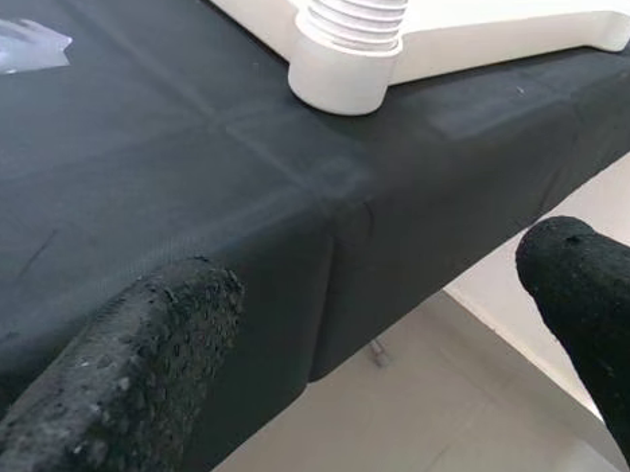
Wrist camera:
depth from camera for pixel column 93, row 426 approximately 6.1 cm
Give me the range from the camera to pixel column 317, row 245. approximately 22.6 cm
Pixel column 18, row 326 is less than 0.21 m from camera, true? yes
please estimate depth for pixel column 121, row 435 approximately 6.4 cm
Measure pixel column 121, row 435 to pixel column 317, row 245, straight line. approximately 16.4 cm
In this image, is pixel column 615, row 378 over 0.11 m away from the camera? no
